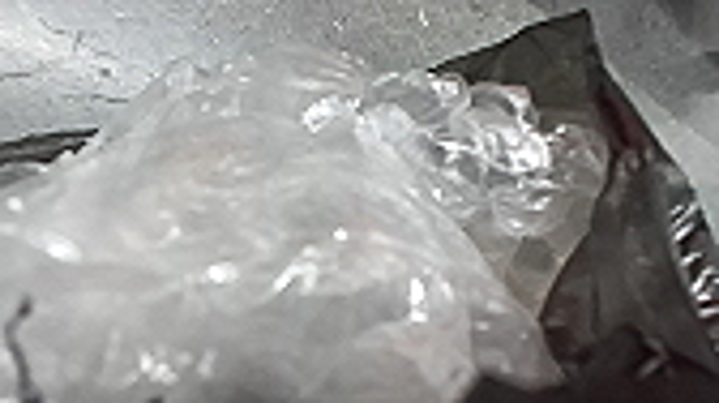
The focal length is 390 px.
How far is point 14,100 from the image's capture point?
19.4 cm

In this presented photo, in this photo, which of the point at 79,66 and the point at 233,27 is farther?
the point at 233,27

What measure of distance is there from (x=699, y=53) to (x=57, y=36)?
3.079 feet

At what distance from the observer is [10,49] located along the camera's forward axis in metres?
0.193

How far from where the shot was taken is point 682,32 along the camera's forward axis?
657mm

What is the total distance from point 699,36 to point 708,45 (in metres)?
0.047

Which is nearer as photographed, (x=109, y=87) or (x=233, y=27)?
(x=109, y=87)

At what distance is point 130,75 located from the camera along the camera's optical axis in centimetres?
22.0

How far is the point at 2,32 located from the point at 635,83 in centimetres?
69.3

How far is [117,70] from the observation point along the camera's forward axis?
0.217 metres

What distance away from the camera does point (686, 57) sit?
66.9 centimetres

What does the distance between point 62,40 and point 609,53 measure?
1.955ft

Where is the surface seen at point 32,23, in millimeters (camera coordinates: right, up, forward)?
(-166, 90, 197)

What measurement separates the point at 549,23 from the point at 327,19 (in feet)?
0.577

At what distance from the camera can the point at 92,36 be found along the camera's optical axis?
210 mm

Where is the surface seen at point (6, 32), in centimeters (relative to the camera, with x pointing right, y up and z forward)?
(-17.5, 8.4, 19.2)

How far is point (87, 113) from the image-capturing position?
21.0 cm

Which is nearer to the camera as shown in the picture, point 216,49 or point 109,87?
point 109,87

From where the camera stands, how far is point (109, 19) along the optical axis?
0.214 metres

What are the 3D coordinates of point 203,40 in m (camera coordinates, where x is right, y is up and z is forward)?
(-0.096, 0.099, 0.240)

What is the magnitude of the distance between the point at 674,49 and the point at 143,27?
0.780 metres
